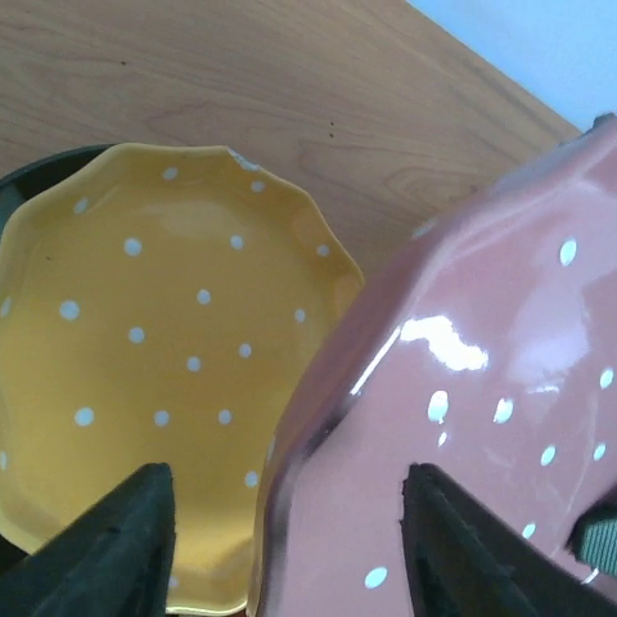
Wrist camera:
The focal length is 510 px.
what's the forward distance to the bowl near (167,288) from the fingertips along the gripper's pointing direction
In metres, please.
0.129 metres
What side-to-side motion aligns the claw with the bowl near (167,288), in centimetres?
5.2 centimetres left
